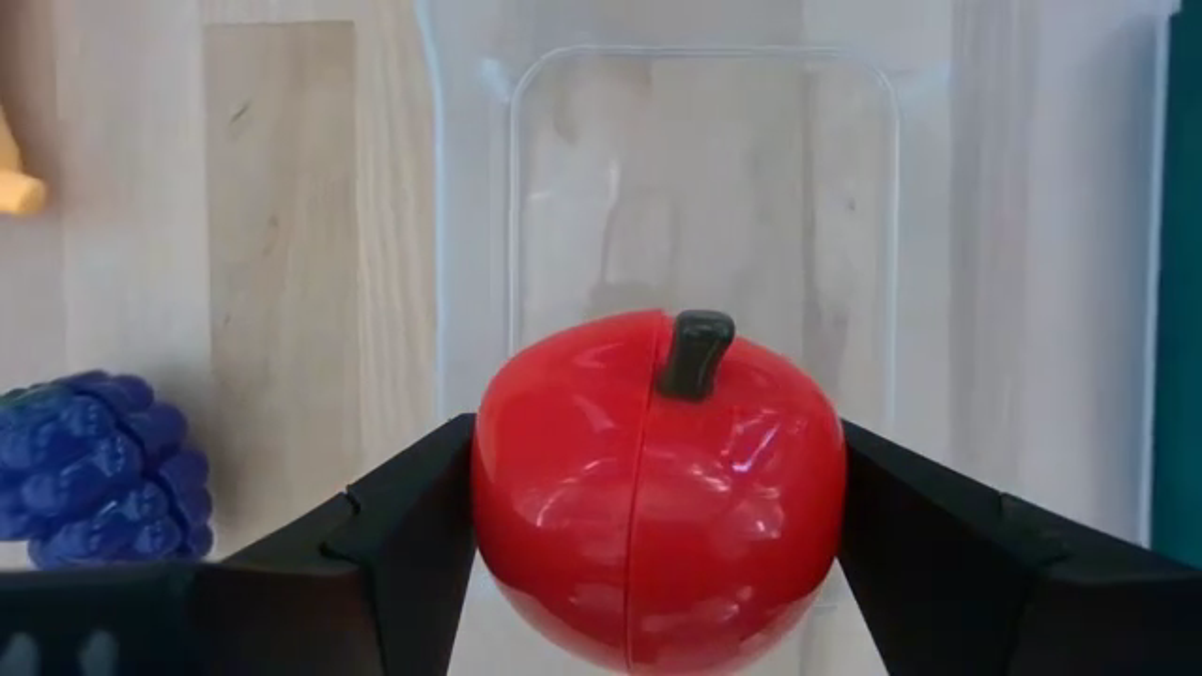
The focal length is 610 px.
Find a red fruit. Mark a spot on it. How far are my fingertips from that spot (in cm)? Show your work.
Where the fingertips would meet: at (662, 450), depth ≈ 11.0 cm
Red fruit: at (662, 460), depth ≈ 7.9 cm
Forward = object depth − fingertip depth = 7.9 − 11.0 = -3.1 cm
Right of the fingertips ≈ -0.3 cm
Down from the fingertips ≈ -0.4 cm
Total distance = √(forward² + right² + down²) = √((-3.1)² + (-0.3)² + (-0.4)²) = 3.1 cm
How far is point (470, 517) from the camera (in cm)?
8.8
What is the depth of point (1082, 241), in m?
0.186
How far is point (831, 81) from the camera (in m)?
0.186
